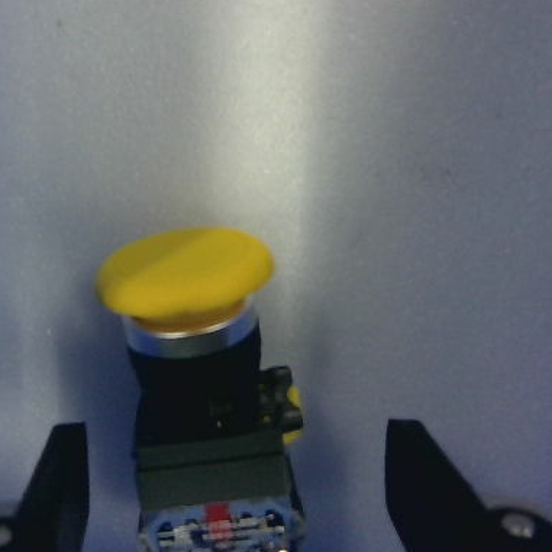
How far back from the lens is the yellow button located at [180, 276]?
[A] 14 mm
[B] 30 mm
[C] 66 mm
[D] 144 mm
D
